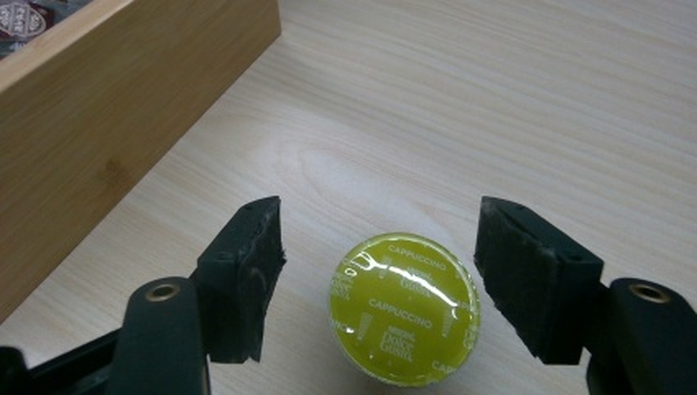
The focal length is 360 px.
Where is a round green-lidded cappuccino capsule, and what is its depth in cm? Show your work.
Position in the image: (403, 295)
Opposite edges: (331, 310), (479, 310)
Span in pixels = 479 - 331 = 148 px
Physical span ≈ 5.1 cm
Depth = focal length · physical span / span in pixels = 360 · 5.1 / 148 = 12.4 cm
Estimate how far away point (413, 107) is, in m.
0.219
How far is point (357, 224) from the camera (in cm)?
17.8
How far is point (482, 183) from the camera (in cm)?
19.1
